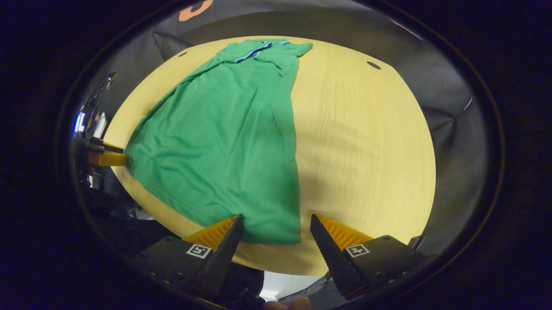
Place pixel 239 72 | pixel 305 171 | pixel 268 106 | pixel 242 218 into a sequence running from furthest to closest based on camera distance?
pixel 239 72 > pixel 268 106 > pixel 305 171 > pixel 242 218

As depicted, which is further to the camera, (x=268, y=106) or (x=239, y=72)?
(x=239, y=72)

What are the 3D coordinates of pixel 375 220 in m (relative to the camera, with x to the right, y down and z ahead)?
(0.137, 0.097, 0.136)

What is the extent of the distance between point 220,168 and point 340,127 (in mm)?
176

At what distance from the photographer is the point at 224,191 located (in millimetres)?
151

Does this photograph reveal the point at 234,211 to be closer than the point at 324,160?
Yes

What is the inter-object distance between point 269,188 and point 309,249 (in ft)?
0.340

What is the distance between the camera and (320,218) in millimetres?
130

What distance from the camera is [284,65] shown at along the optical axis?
9.01 inches

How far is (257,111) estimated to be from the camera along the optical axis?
185 mm

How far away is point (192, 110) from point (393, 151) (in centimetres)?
34.8

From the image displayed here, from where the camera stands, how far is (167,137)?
0.166 m

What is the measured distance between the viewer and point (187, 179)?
0.153 meters

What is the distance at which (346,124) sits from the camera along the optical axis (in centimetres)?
18.3

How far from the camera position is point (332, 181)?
157 millimetres

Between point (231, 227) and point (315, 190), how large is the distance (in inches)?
4.08

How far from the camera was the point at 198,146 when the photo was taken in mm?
167

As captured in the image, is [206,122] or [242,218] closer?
[242,218]

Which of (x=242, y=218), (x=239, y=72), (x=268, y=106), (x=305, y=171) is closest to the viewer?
(x=242, y=218)

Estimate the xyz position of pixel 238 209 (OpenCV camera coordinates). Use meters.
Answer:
(-0.044, 0.065, 0.144)

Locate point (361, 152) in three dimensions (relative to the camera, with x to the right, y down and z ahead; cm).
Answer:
(11.9, -1.1, 16.8)

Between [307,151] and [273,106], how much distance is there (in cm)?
9.0

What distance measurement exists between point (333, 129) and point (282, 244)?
0.184 m
